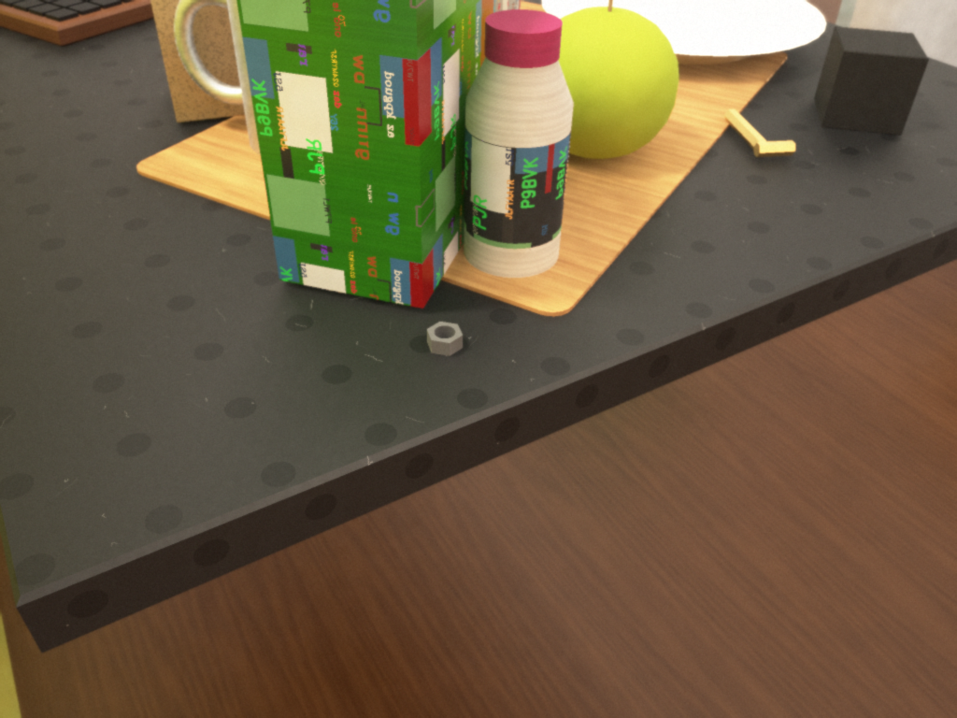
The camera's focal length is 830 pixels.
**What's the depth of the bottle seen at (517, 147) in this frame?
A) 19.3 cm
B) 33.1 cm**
B

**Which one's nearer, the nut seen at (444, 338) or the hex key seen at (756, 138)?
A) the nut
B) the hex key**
A

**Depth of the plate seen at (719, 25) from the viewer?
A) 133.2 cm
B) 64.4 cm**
B

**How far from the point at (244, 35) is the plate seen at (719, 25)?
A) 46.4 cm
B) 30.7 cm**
A

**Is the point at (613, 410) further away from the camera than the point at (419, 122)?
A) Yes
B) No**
A

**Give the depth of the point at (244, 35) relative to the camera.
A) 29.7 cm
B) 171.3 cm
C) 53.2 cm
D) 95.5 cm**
A

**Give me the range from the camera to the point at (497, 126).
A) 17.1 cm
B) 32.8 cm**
B

